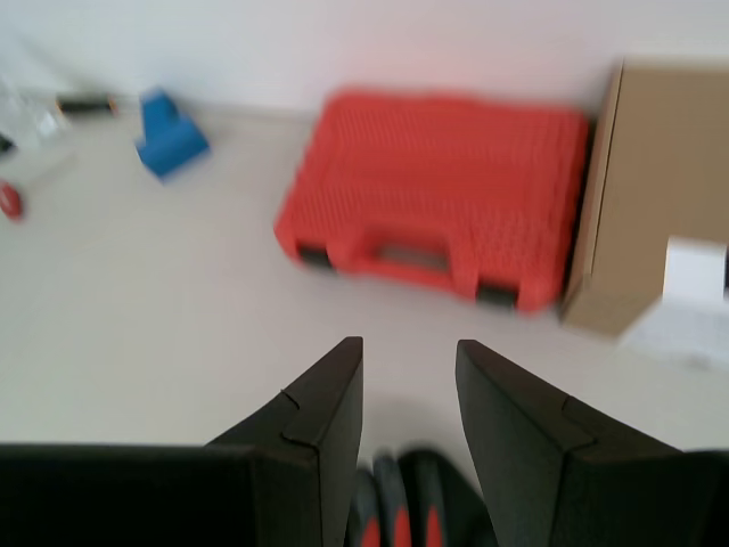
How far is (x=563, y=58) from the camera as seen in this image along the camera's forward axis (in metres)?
0.339

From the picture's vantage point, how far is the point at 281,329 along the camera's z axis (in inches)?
15.66

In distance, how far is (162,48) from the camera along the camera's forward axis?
1.515 ft

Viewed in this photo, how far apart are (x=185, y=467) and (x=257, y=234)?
1.407ft

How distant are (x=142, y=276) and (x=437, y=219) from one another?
31.2 centimetres

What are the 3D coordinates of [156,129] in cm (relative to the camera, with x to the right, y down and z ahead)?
(-24.2, -16.5, 49.1)

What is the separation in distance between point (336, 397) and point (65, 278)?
1.712 ft

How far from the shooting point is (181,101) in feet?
1.775

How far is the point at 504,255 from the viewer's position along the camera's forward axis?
32.7 cm

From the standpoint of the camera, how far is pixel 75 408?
41.2 centimetres

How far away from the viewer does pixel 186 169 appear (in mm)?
504

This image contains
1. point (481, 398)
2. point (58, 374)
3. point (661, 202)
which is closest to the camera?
point (481, 398)

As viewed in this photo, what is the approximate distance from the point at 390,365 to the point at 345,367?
286 millimetres

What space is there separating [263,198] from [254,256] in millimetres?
68

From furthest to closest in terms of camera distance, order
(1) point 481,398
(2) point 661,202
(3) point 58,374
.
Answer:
(3) point 58,374 > (2) point 661,202 > (1) point 481,398

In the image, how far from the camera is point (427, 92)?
1.352 feet

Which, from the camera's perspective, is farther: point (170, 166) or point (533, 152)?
point (170, 166)

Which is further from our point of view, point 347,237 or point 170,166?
point 170,166

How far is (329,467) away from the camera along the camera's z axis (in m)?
0.064

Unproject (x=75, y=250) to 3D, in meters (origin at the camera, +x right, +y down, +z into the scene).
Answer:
(-0.332, -0.029, 0.489)

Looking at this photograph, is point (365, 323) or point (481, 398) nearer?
point (481, 398)

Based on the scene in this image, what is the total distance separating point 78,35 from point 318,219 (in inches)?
14.58

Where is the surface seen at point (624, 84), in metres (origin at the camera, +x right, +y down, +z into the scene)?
(0.189, -0.143, 0.325)
